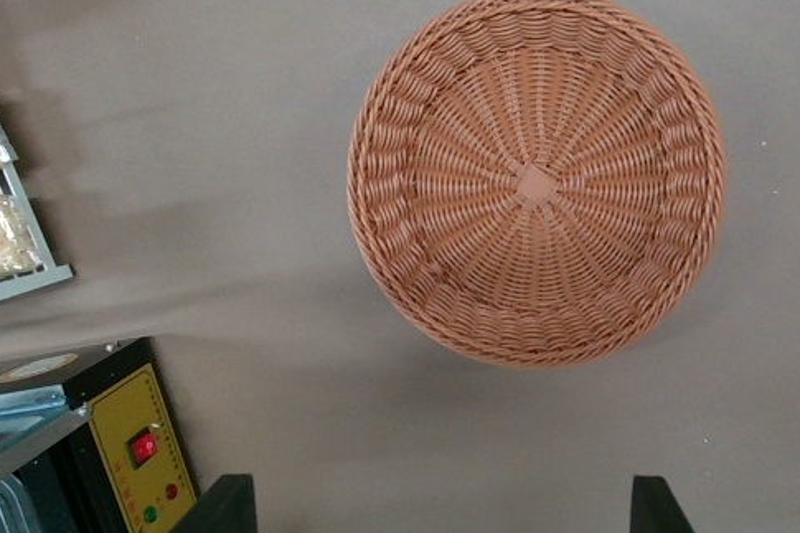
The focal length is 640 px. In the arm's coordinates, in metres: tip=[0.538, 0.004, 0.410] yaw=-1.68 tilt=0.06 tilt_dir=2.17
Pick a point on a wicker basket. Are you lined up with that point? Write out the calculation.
Wicker basket: at (536, 165)
Spot straight below the gripper: (500, 247)
Offset right in the picture ≈ 0.032 m
Offset up in the picture ≈ 0.068 m
Picture right, in the arm's axes = (cos(yaw), sin(yaw)) = (cos(-1.68), sin(-1.68)) = (-0.109, -0.994)
Picture up, in the arm's axes = (-sin(yaw), cos(yaw)) = (0.994, -0.109)
Move = offset right × picture right + offset up × picture up = 0.032 × (-0.109, -0.994) + 0.068 × (0.994, -0.109) = (0.064, -0.039) m
New position = tip + move = (0.538, 0.004) + (0.064, -0.039) = (0.602, -0.035) m
Length of the move = √(0.064² + (-0.039)²) = 0.075 m
Lined up (within 0.02 m)? 0.075 ≥ 0.02, so no
